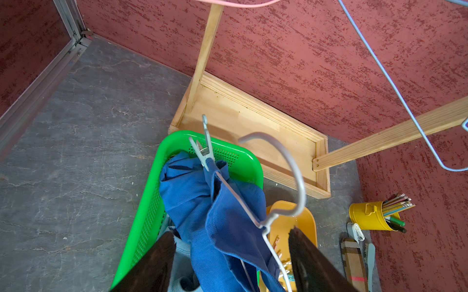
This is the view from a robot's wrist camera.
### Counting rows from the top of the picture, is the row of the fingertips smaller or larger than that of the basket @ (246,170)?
larger

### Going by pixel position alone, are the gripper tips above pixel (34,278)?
yes

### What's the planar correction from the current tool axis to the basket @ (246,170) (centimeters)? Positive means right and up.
(4.0, -18.7)

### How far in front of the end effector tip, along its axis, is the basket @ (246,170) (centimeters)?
32.5

